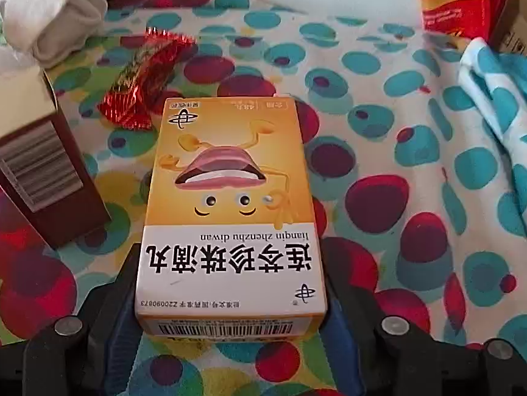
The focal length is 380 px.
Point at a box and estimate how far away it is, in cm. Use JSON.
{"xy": [229, 254], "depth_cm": 9.8}
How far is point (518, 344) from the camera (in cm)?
9.8
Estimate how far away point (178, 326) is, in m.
0.092
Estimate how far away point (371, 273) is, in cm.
12.6
